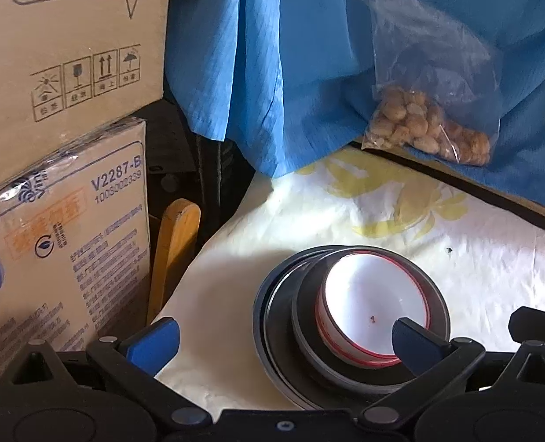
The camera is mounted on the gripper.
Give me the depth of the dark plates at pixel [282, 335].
around 9.4 inches
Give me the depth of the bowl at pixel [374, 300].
around 9.8 inches
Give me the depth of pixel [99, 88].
around 7.0 inches
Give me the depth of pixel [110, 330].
around 10.6 inches
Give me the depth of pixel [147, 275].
around 12.1 inches
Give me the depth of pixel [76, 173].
around 7.3 inches
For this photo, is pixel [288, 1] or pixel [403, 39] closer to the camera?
pixel [288, 1]
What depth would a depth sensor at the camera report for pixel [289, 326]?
around 9.6 inches
